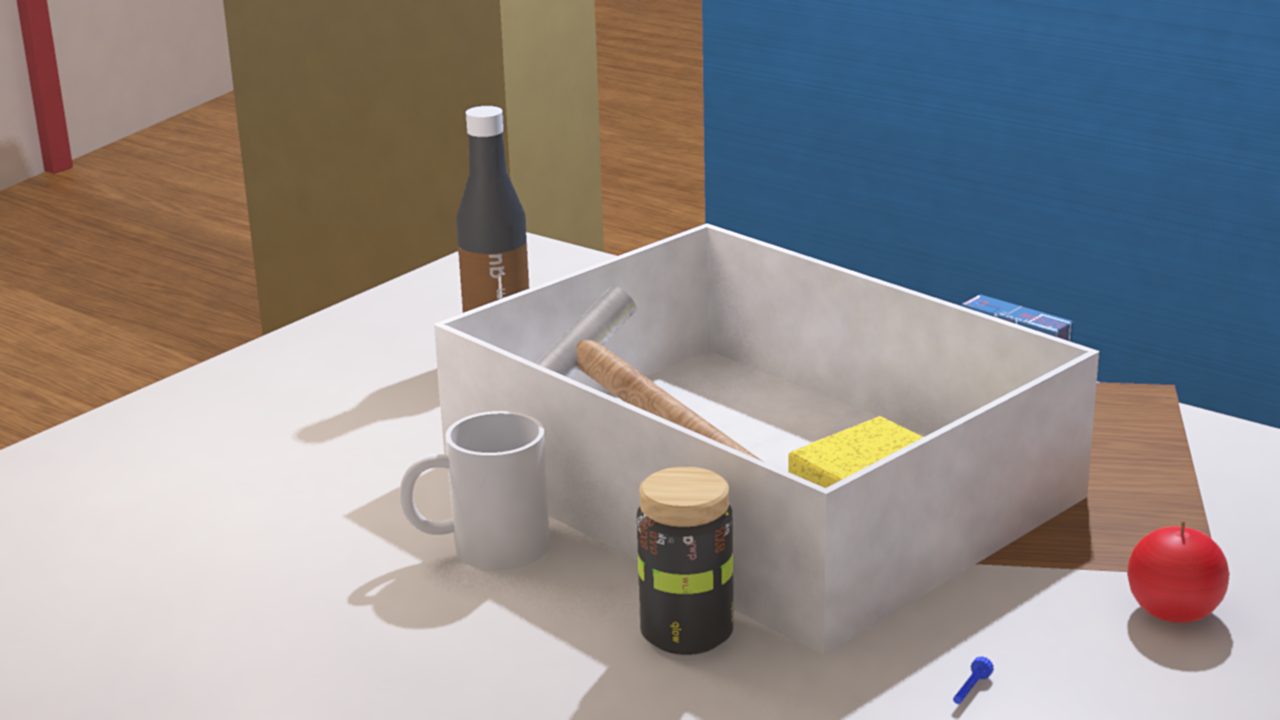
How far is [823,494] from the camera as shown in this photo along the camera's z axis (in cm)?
120.7

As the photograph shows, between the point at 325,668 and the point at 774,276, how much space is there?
54.9 cm

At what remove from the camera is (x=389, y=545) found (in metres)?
1.403

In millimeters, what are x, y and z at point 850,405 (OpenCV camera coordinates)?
(175, 38, 1589)

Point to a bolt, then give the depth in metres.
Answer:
[978,672], 1.215 metres

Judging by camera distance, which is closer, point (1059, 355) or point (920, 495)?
point (920, 495)

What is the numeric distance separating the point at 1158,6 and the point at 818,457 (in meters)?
0.701

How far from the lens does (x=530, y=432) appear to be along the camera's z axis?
138.4 centimetres

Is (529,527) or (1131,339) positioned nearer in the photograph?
(529,527)

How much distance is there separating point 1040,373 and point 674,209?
2851 millimetres

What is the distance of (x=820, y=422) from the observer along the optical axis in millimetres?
1562

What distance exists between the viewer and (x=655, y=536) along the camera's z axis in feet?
4.013

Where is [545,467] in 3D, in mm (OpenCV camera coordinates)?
(-68, 77, 1371)

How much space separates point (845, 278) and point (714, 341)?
0.180m

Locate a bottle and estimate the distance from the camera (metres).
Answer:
(490,219), 1.612 metres

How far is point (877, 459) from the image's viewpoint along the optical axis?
142.7 centimetres

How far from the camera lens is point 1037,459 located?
4.509 ft

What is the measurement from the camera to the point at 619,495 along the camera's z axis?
136.5 cm

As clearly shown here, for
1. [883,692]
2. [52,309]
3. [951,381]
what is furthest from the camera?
[52,309]
